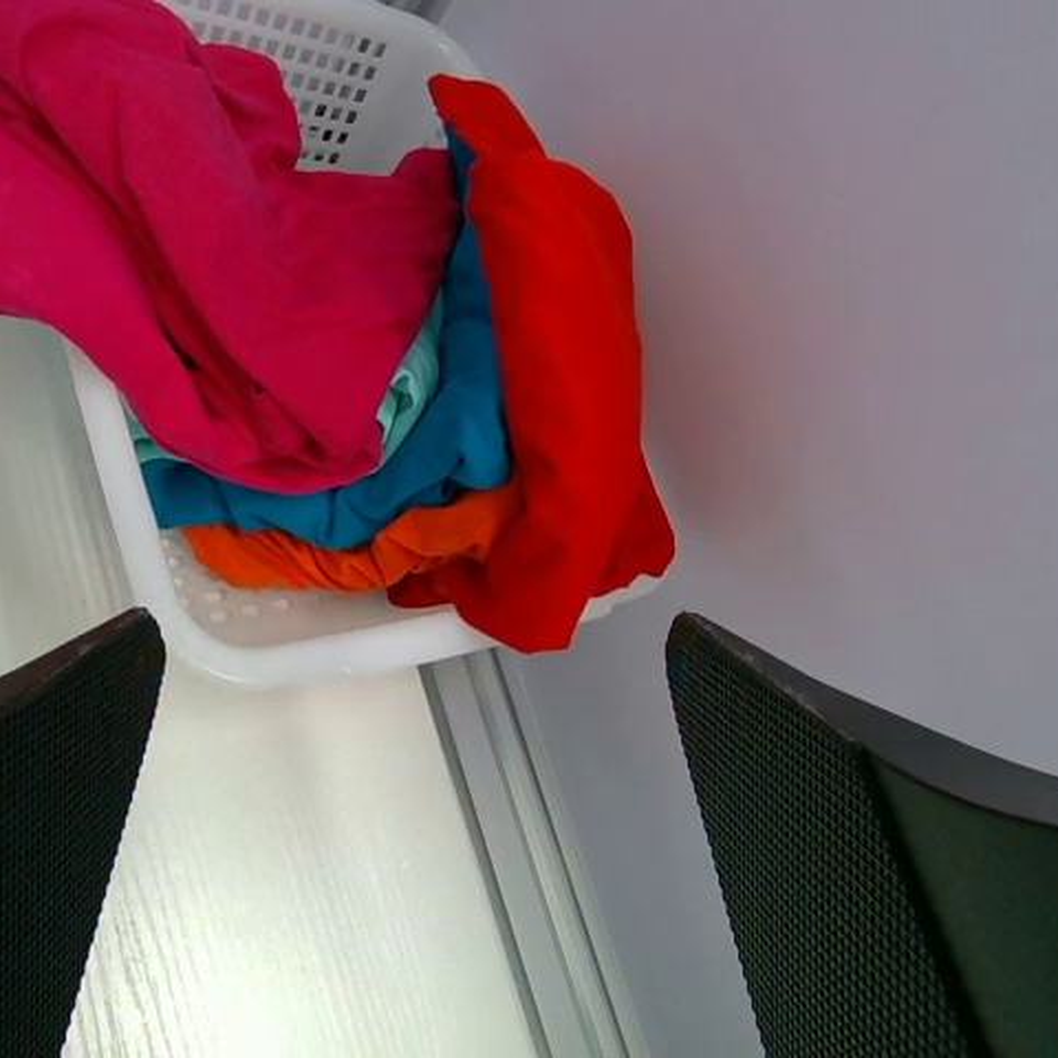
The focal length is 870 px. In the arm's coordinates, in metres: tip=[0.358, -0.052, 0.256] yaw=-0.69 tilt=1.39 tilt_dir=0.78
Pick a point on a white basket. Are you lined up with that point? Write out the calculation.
White basket: pixel (360, 60)
Spot straight below the gripper: (125, 826)
Error right in the picture ≈ 0.043 m
Error up in the picture ≈ 0.399 m
Picture right, in the arm's axes = (cos(yaw), sin(yaw)) = (cos(-0.69), sin(-0.69)) = (0.771, -0.637)
Picture up, in the arm's axes = (-sin(yaw), cos(yaw)) = (0.637, 0.771)
Move = error right × picture right + error up × picture up = 0.043 × (0.771, -0.637) + 0.399 × (0.637, 0.771) = (0.287, 0.280) m
Goal = tip + move = (0.358, -0.052) + (0.287, 0.280) = (0.645, 0.228) m
Length of the move = √(0.287² + 0.280²) = 0.401 m
Lined up (within 0.02 m)? 0.401 ≥ 0.02, so no
